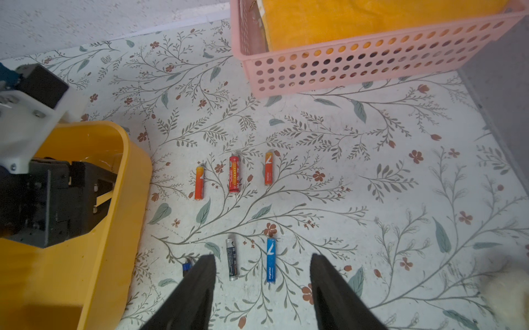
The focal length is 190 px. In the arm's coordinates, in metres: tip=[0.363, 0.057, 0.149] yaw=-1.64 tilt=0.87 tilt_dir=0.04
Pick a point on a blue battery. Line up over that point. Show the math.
Blue battery: at (270, 244)
Going straight down, the gripper lands at: (277, 255)
Gap right in the image ≈ -0.007 m
Gap up in the image ≈ 0.011 m
Image right, in the arm's axes = (cos(yaw), sin(yaw)) = (cos(-1.64), sin(-1.64)) = (-0.069, -0.998)
Image up, in the arm's axes = (-sin(yaw), cos(yaw)) = (0.998, -0.069)
Move = gap right × image right + gap up × image up = -0.007 × (-0.069, -0.998) + 0.011 × (0.998, -0.069) = (0.011, 0.006) m
New position = tip + move = (0.363, 0.057) + (0.011, 0.006) = (0.374, 0.063) m
Length of the move = √(0.011² + 0.006²) = 0.013 m
Lined up already (within 0.02 m)? 0.013 < 0.02, so yes
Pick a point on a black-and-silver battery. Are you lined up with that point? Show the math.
Black-and-silver battery: at (230, 243)
Going straight down, the gripper lands at: (277, 255)
Gap right in the image ≈ -0.056 m
Gap up in the image ≈ 0.011 m
Image right, in the arm's axes = (cos(yaw), sin(yaw)) = (cos(-1.64), sin(-1.64)) = (-0.069, -0.998)
Image up, in the arm's axes = (-sin(yaw), cos(yaw)) = (0.998, -0.069)
Move = gap right × image right + gap up × image up = -0.056 × (-0.069, -0.998) + 0.011 × (0.998, -0.069) = (0.015, 0.055) m
New position = tip + move = (0.363, 0.057) + (0.015, 0.055) = (0.378, 0.112) m
Length of the move = √(0.015² + 0.055²) = 0.057 m
Lined up (within 0.02 m)? 0.057 ≥ 0.02, so no
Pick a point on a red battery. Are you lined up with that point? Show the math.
Red battery: at (234, 159)
Going straight down, the gripper lands at: (277, 255)
Gap right in the image ≈ -0.056 m
Gap up in the image ≈ 0.110 m
Image right, in the arm's axes = (cos(yaw), sin(yaw)) = (cos(-1.64), sin(-1.64)) = (-0.069, -0.998)
Image up, in the arm's axes = (-sin(yaw), cos(yaw)) = (0.998, -0.069)
Move = gap right × image right + gap up × image up = -0.056 × (-0.069, -0.998) + 0.110 × (0.998, -0.069) = (0.114, 0.048) m
New position = tip + move = (0.363, 0.057) + (0.114, 0.048) = (0.477, 0.105) m
Length of the move = √(0.114² + 0.048²) = 0.124 m
Lined up (within 0.02 m)? 0.124 ≥ 0.02, so no
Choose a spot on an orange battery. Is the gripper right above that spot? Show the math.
Orange battery: at (199, 183)
Going straight down, the gripper lands at: (277, 255)
Gap right in the image ≈ -0.105 m
Gap up in the image ≈ 0.081 m
Image right, in the arm's axes = (cos(yaw), sin(yaw)) = (cos(-1.64), sin(-1.64)) = (-0.069, -0.998)
Image up, in the arm's axes = (-sin(yaw), cos(yaw)) = (0.998, -0.069)
Move = gap right × image right + gap up × image up = -0.105 × (-0.069, -0.998) + 0.081 × (0.998, -0.069) = (0.088, 0.099) m
New position = tip + move = (0.363, 0.057) + (0.088, 0.099) = (0.451, 0.156) m
Length of the move = √(0.088² + 0.099²) = 0.132 m
Lined up (within 0.02 m)? 0.132 ≥ 0.02, so no
